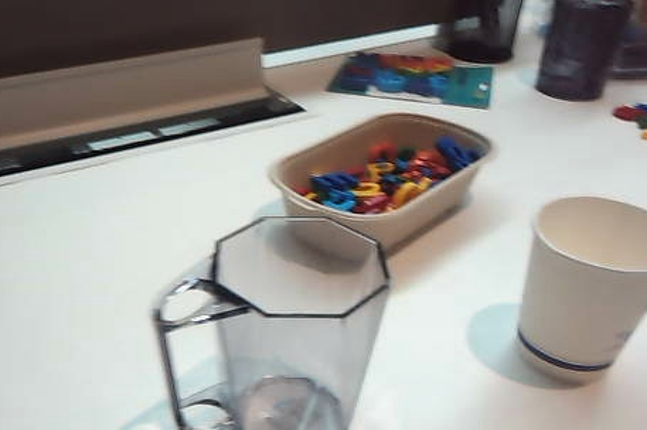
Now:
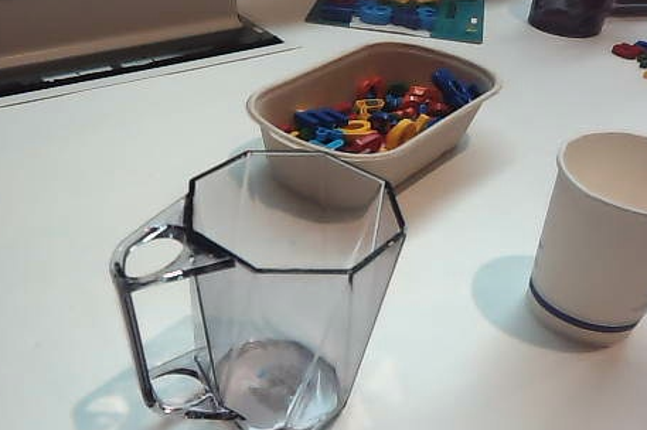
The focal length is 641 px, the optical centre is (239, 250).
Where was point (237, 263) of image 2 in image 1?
[251, 310]
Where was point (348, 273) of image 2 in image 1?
[342, 318]
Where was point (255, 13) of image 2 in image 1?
[281, 84]
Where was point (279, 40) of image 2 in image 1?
[302, 109]
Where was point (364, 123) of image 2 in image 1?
[373, 186]
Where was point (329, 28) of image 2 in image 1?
[347, 97]
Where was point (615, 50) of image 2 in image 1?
[615, 112]
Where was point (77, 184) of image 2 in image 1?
[121, 241]
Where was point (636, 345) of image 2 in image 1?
[612, 382]
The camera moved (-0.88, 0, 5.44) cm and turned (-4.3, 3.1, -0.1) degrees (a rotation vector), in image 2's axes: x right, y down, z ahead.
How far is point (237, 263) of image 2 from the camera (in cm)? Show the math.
Same point in image 1: (251, 310)
Lens distortion: small
Without the rotation = (251, 310) rotated by (4.3, -3.1, 0.1) degrees = (216, 262)
Shift in x = 216 - 237 = -21 px
Pixels from centre = 216 - 239 = -23 px
Depth = (focal length * move right - pixels from centre * move ahead) / shift = (641 * (-0.88) - (-23) * 5.44) / (-21) = (-564.08 - (-125.12)) / (-21) = -438.96 / (-21) = 20.9 cm
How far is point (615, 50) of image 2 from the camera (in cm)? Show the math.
Same point in image 1: (615, 112)
Lens distortion: small
Without the rotation = (615, 112) rotated by (4.3, -3.1, 0.1) degrees = (577, 66)
Shift in x = 577 - 615 = -38 px
Pixels from centre = 577 - 239 = 338 px
Depth = (focal length * move right - pixels from centre * move ahead) / shift = (641 * (-0.88) - 338 * 5.44) / (-38) = (-564.08 - 1838.72) / (-38) = -2402.8 / (-38) = 63.2 cm
